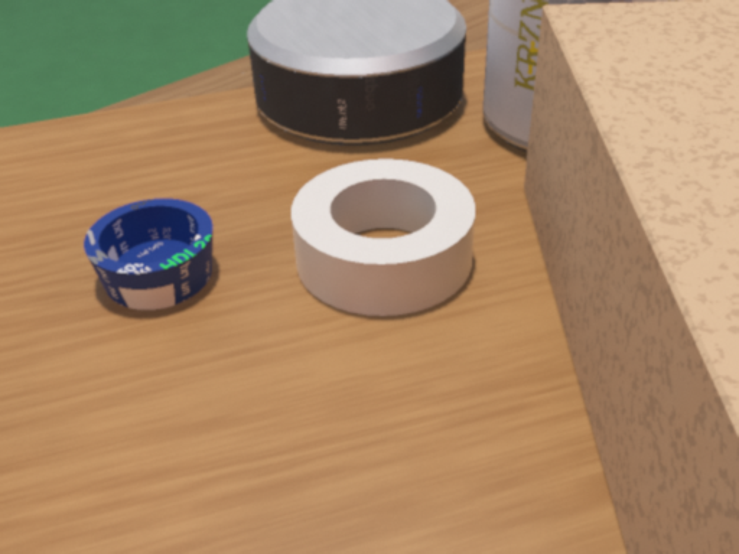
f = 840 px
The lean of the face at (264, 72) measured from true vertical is 0°.
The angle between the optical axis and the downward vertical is 51°.
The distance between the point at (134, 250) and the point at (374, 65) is 105mm.
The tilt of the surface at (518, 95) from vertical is 0°.
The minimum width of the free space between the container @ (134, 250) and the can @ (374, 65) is 68mm.
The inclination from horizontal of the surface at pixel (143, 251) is 2°.
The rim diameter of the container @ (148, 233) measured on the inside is 29mm.
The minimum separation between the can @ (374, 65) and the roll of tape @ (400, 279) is 38mm.
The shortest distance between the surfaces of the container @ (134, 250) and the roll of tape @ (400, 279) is 24mm.
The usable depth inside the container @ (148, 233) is 12mm.
